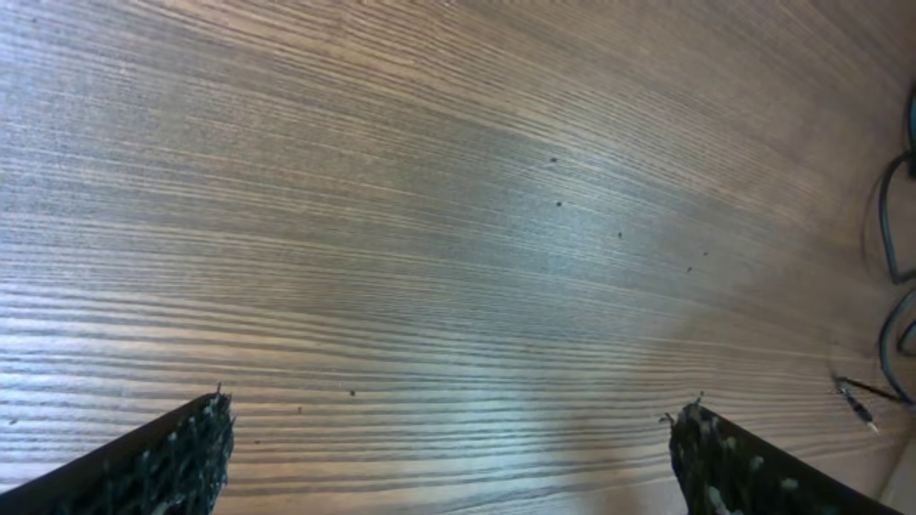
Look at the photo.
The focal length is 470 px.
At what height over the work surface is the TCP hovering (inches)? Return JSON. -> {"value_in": 6.4}
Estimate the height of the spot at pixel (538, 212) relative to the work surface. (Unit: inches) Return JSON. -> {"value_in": 0.0}
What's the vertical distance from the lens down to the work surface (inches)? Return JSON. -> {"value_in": 9.3}
